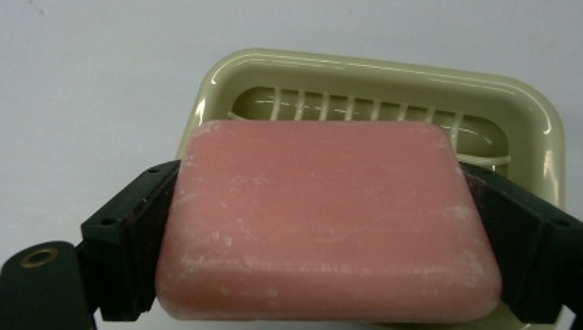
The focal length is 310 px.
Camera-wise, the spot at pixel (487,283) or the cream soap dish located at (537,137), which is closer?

I'd say the spot at pixel (487,283).

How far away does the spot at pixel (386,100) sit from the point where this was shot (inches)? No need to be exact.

It's about 5 in away.

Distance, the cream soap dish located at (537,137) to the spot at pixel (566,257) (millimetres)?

Around 49 mm.

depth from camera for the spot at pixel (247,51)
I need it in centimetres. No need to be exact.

12 cm or so.

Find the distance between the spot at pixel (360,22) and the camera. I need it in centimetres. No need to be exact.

It's about 16 cm away.

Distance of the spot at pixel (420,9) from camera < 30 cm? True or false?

true

